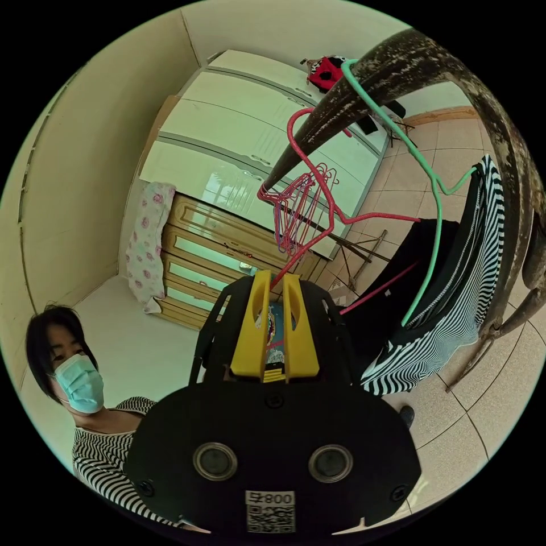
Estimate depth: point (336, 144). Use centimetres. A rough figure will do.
Roughly 176 cm
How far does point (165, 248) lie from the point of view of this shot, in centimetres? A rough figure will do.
Roughly 214 cm
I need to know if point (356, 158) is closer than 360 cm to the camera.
Yes
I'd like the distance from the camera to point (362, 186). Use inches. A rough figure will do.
Roughly 83 in
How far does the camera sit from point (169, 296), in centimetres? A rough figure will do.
Roughly 249 cm
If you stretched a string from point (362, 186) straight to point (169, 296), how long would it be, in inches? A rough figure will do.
Roughly 150 in
